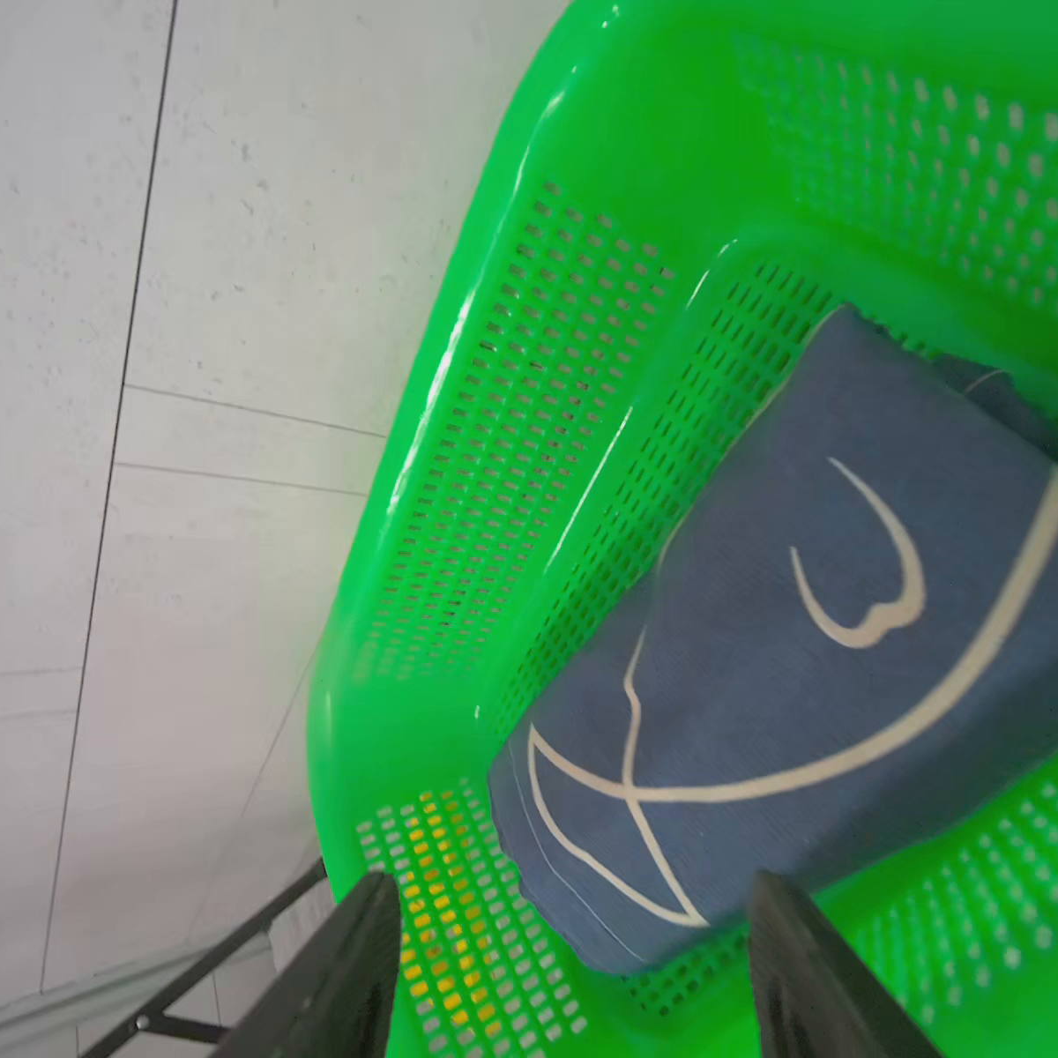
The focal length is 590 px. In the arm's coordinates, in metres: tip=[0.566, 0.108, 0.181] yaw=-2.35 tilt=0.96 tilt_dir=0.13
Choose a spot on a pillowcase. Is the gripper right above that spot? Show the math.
Pillowcase: pixel (849, 661)
Where the gripper would land: (867, 764)
Gap right in the picture ≈ -0.003 m
Gap up in the picture ≈ 0.027 m
Picture right, in the arm's axes = (cos(yaw), sin(yaw)) = (cos(-2.35), sin(-2.35)) = (-0.703, -0.711)
Picture up, in the arm's axes = (-sin(yaw), cos(yaw)) = (0.711, -0.703)
Move = gap right × picture right + gap up × picture up = -0.003 × (-0.703, -0.711) + 0.027 × (0.711, -0.703) = (0.021, -0.017) m
Target = tip + move = (0.566, 0.108) + (0.021, -0.017) = (0.587, 0.091) m
Distance to move = √(0.021² + (-0.017)²) = 0.027 m
Lined up (within 0.02 m)? 0.027 ≥ 0.02, so no
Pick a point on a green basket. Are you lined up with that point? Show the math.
Green basket: pixel (942, 138)
Where the gripper would land: (867, 764)
Gap right in the picture ≈ 0.028 m
Gap up in the picture ≈ 0.147 m
Picture right, in the arm's axes = (cos(yaw), sin(yaw)) = (cos(-2.35), sin(-2.35)) = (-0.703, -0.711)
Picture up, in the arm's axes = (-sin(yaw), cos(yaw)) = (0.711, -0.703)
Move = gap right × picture right + gap up × picture up = 0.028 × (-0.703, -0.711) + 0.147 × (0.711, -0.703) = (0.085, -0.123) m
Target = tip + move = (0.566, 0.108) + (0.085, -0.123) = (0.651, -0.015) m
Distance to move = √(0.085² + (-0.123)²) = 0.150 m
Lined up (within 0.02 m)? 0.150 ≥ 0.02, so no
